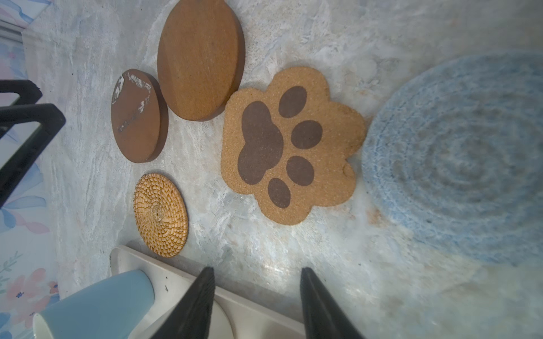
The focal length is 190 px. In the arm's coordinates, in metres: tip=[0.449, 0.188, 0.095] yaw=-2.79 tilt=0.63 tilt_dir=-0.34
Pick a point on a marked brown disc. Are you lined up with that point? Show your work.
Marked brown disc: pixel (137, 117)
Going straight down, the gripper lands at: (299, 225)
Error right in the image ≈ -0.203 m
Error up in the image ≈ 0.099 m
Image right, in the arm's axes = (cos(yaw), sin(yaw)) = (cos(-2.79), sin(-2.79)) = (-0.939, -0.344)
Image up, in the arm's axes = (-sin(yaw), cos(yaw)) = (0.344, -0.939)
Move = error right × image right + error up × image up = -0.203 × (-0.939, -0.344) + 0.099 × (0.344, -0.939) = (0.225, -0.023) m
New position = tip + move = (0.449, 0.188) + (0.225, -0.023) = (0.674, 0.165) m
Distance to move = √(0.225² + (-0.023)²) = 0.226 m
Lined up (within 0.02 m)? 0.226 ≥ 0.02, so no
